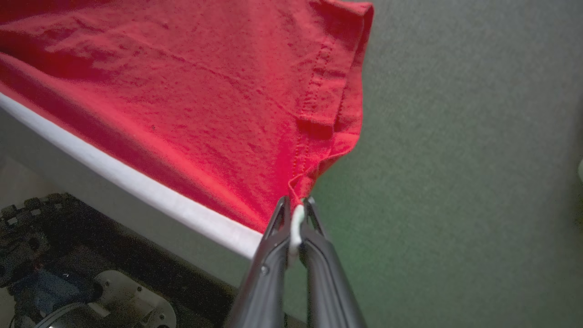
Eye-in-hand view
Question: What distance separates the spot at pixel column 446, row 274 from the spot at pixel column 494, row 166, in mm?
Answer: 86

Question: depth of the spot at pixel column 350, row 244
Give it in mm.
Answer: 165

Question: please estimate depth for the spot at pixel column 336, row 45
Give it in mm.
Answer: 151

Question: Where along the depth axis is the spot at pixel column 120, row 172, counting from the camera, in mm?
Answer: 162

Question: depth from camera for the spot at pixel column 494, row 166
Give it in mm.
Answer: 157

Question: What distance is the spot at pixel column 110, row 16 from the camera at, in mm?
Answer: 169

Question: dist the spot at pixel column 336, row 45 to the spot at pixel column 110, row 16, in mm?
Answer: 177

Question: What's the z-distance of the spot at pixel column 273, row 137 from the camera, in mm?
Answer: 156

